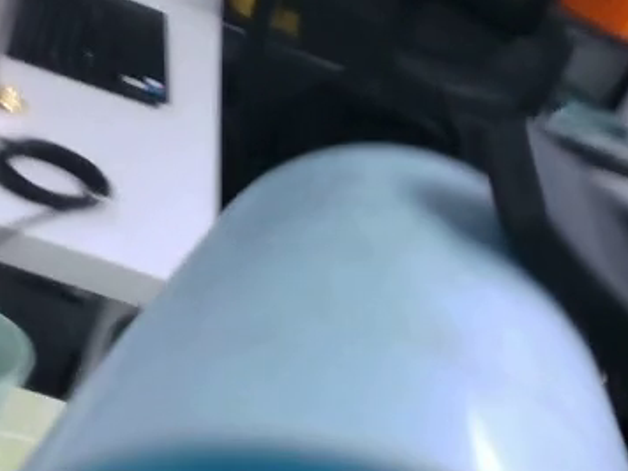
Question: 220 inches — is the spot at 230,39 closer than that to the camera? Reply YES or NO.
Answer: YES

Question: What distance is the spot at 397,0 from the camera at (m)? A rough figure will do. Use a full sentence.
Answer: Measured from the camera, the spot at 397,0 is 2.31 meters away.

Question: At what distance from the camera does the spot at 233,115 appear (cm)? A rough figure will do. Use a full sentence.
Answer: Looking through the camera, the spot at 233,115 is about 223 centimeters away.

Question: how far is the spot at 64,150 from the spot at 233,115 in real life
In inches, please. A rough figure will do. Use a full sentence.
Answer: As the crow flies, the spot at 233,115 to the spot at 64,150 is 43 inches.

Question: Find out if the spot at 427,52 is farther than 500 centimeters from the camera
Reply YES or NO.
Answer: NO

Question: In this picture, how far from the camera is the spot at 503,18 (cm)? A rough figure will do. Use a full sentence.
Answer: The z-distance from the camera to the spot at 503,18 is 235 centimeters.

